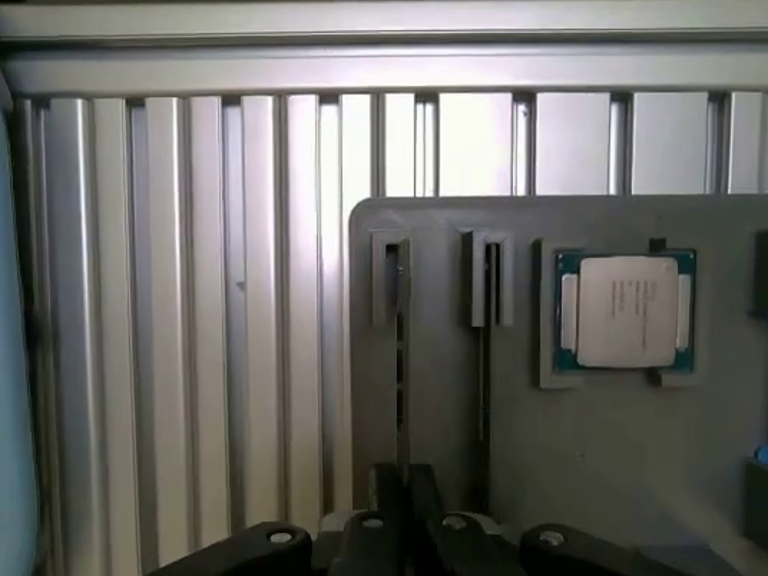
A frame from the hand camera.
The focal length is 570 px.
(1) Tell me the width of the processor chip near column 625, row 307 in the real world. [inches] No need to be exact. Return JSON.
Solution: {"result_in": 2}
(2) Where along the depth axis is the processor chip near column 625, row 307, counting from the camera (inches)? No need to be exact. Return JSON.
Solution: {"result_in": 8}
